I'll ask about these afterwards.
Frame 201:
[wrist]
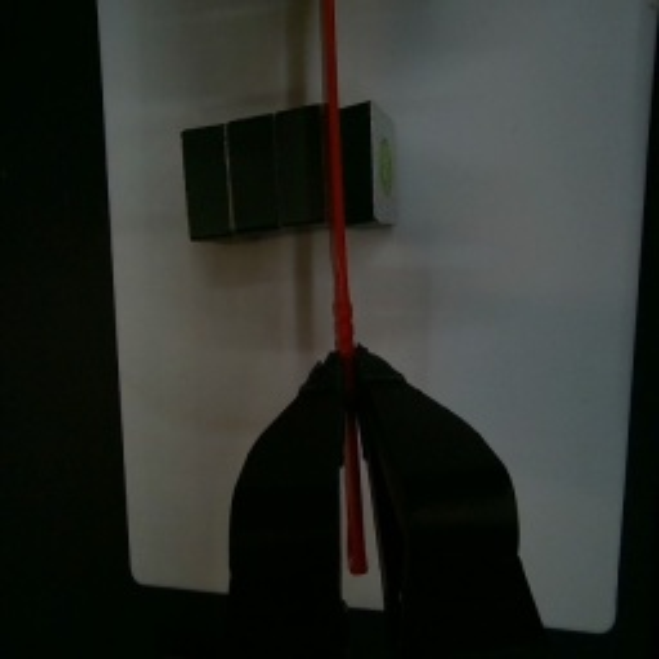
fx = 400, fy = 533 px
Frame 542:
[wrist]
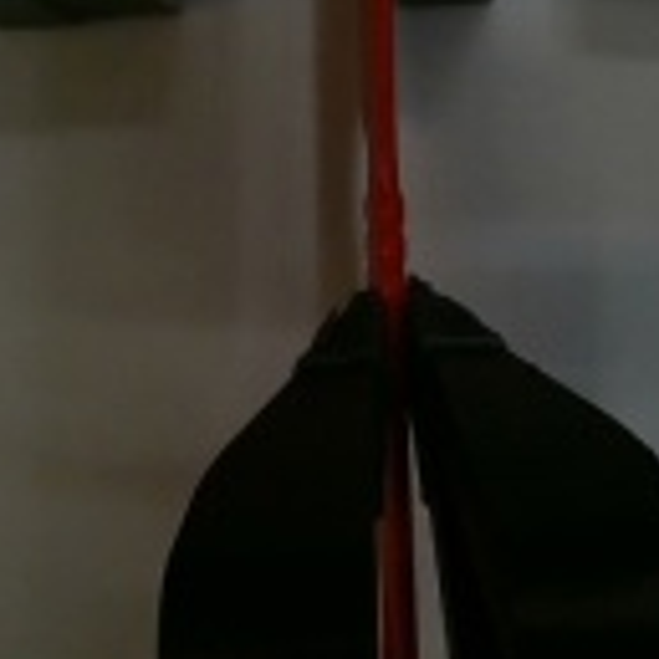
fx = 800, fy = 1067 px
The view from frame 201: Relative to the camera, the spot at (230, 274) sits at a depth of 8.5 inches.
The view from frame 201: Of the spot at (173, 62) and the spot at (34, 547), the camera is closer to the spot at (173, 62).
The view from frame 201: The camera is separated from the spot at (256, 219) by 6.5 inches.
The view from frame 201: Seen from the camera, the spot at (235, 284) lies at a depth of 8.5 inches.
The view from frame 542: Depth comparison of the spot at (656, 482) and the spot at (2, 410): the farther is the spot at (2, 410).
